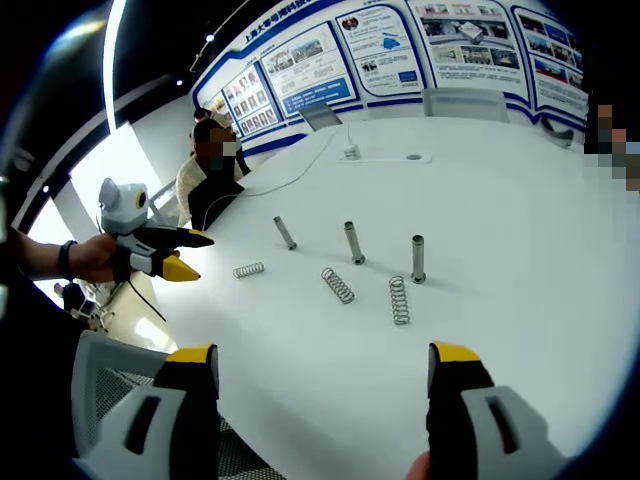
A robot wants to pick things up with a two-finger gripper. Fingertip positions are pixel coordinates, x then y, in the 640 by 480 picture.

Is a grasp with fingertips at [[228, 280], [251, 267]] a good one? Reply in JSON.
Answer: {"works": false, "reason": "slips"}

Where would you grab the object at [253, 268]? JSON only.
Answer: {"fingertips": [[232, 275], [268, 265]]}

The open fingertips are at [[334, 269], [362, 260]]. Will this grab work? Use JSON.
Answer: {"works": false, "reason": "misses"}

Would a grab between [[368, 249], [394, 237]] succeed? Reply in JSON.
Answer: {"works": false, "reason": "finger_hits_object"}

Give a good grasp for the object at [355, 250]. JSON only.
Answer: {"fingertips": [[341, 249], [368, 240]]}

